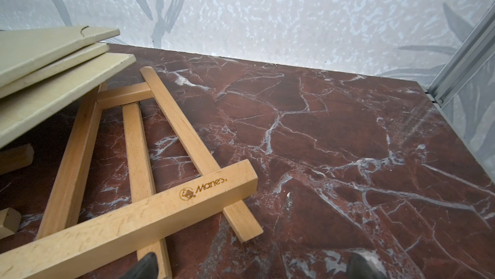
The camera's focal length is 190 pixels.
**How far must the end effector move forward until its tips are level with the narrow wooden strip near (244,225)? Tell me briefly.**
The axial distance from the jaws to the narrow wooden strip near (244,225) is 5.8 centimeters.

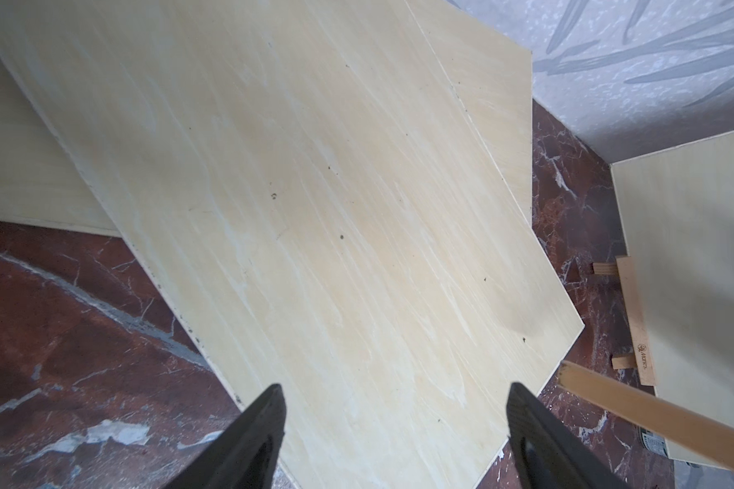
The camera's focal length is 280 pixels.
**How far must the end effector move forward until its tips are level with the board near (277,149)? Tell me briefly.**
The axial distance from the jaws to the board near (277,149) is 16.6 centimeters.

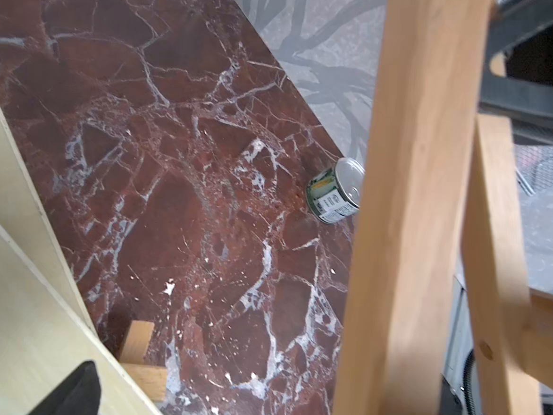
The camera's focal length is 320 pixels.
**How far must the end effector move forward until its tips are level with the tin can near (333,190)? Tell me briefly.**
The axial distance from the jaws to the tin can near (333,190) is 33.1 centimeters.

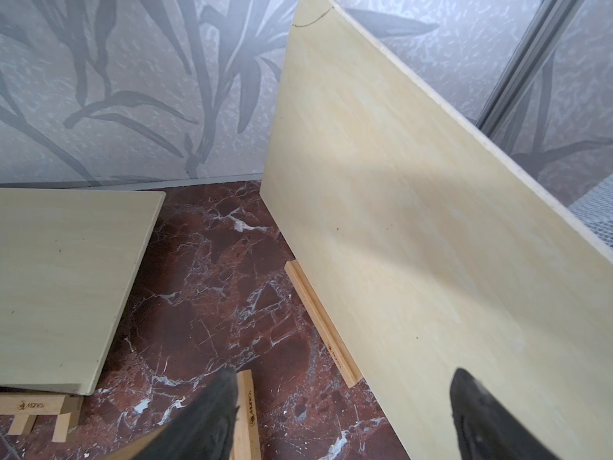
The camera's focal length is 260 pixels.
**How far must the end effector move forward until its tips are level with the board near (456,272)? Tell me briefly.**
The axial distance from the jaws to the board near (456,272) is 11.3 centimeters.

